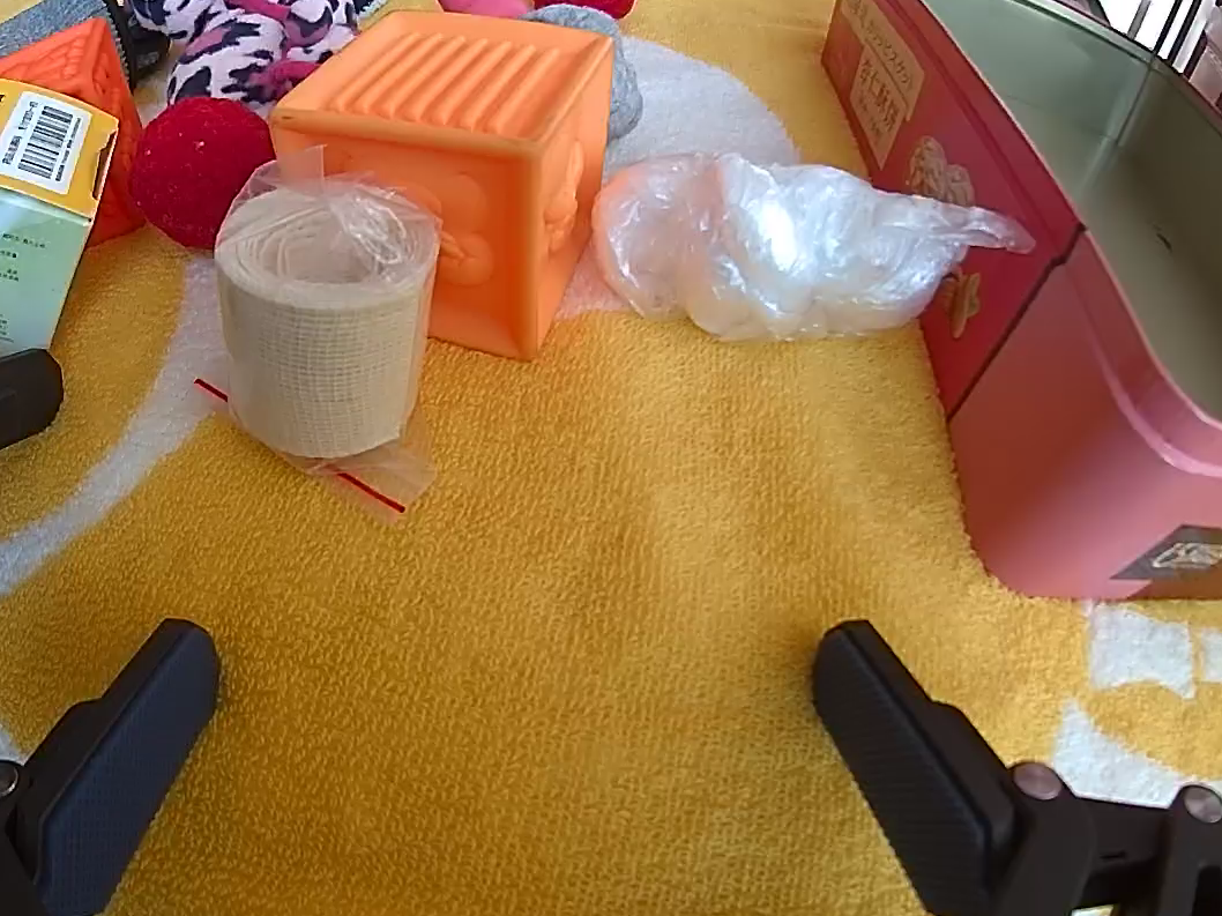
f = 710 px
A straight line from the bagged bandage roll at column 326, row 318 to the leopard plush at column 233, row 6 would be seventeen centimetres long.
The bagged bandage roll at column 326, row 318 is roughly four centimetres across.
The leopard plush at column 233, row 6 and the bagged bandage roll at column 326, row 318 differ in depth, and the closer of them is the bagged bandage roll.
